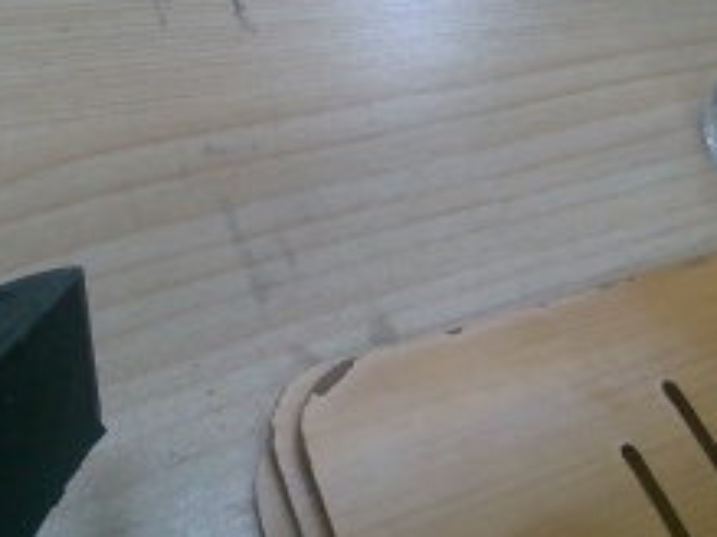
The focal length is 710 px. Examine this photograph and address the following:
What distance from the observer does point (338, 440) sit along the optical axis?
119 mm

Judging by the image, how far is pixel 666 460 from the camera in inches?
5.09

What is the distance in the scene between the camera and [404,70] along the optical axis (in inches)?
7.38

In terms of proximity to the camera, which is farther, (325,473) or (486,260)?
(486,260)

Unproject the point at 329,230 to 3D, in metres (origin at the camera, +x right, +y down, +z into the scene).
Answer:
(-0.007, -0.008, 0.154)

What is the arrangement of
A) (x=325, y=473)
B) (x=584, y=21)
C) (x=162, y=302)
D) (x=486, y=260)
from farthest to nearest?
(x=584, y=21) → (x=486, y=260) → (x=162, y=302) → (x=325, y=473)

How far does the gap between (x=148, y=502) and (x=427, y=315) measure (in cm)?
6.4

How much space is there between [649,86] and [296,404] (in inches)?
5.67

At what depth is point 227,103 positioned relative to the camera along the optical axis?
0.169m

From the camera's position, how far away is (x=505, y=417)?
0.129 metres

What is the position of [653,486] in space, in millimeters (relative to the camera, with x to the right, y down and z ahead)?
(52, 38, 126)

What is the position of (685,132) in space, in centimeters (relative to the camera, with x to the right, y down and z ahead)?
(8.9, -3.7, 19.5)

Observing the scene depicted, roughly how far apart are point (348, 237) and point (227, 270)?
2.7 centimetres

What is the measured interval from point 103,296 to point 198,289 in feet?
0.059

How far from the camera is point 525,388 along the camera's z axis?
0.133 m

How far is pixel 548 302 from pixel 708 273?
0.041 meters

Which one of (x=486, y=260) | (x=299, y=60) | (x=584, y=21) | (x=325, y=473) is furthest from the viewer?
(x=584, y=21)

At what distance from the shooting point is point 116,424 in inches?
4.81

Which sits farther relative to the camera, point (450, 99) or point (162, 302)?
point (450, 99)

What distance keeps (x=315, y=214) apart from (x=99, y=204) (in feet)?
0.149

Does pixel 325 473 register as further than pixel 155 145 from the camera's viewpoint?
No

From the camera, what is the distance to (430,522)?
11.5cm

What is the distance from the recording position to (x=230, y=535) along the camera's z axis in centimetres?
11.6
